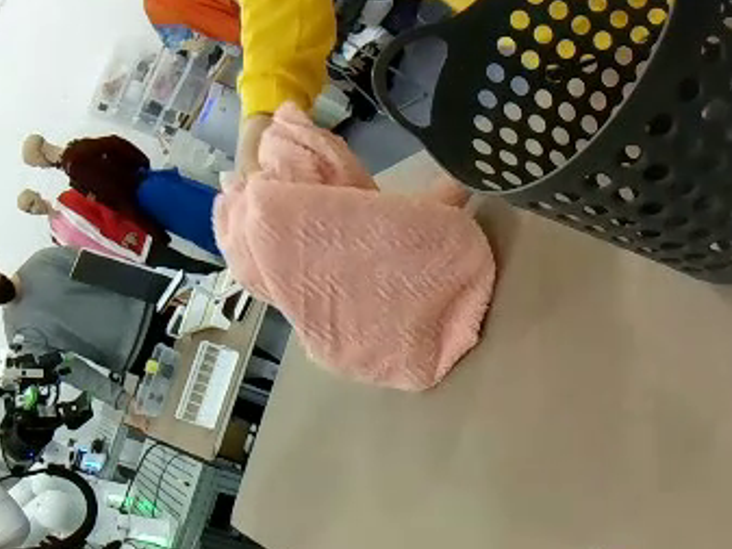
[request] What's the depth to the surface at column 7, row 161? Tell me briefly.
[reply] 419.0 cm.
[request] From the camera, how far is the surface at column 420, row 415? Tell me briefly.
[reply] Roughly 81.5 cm from the viewpoint.
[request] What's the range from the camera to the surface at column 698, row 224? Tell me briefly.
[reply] Around 41.6 cm.
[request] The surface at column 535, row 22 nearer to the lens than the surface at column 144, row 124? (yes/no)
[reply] yes
